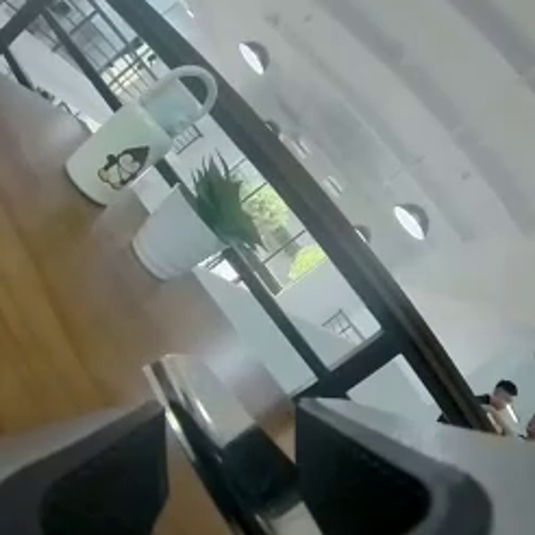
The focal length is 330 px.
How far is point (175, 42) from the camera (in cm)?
70.1
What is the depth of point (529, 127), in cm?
242.2
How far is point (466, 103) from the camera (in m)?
2.898
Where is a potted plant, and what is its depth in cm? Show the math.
Position in the image: (190, 227)
Endpoints: (132, 240), (240, 200)
Span in pixels = sqrt((240 - 132)^2 + (240 - 200)^2) = 115 px
True span ≈ 14.4 cm
Depth = focal length * true span / span in pixels = 330 * 14.4 / 115 = 41.3 cm
